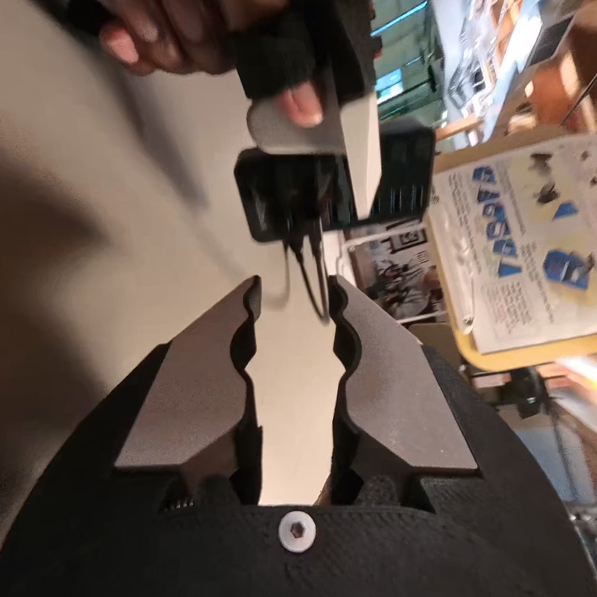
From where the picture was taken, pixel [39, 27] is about 5 inches away.
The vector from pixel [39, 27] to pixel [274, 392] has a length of 9 inches.
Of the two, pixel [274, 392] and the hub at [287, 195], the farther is pixel [274, 392].
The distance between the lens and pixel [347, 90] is 5 inches.
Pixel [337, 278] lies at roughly 5 inches from the camera.
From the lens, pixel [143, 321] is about 6 inches away.
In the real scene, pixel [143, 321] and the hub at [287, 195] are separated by 4 inches, point to point.
